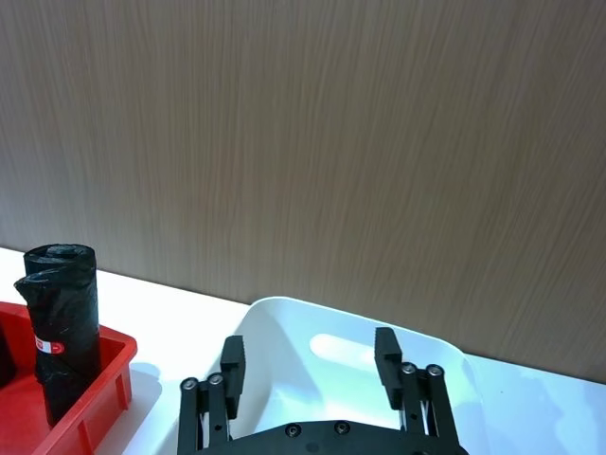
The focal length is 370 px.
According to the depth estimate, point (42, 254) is 28 cm from the camera.
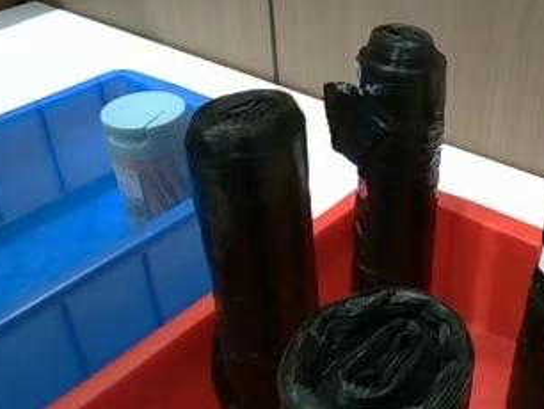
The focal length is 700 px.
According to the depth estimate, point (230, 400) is 30 cm from the camera.
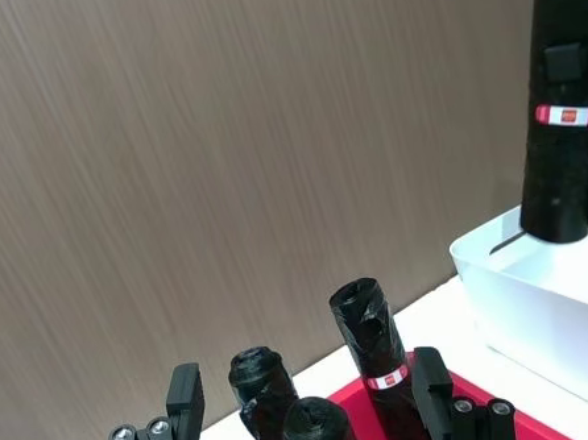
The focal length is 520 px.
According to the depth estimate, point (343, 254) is 63 cm from the camera.
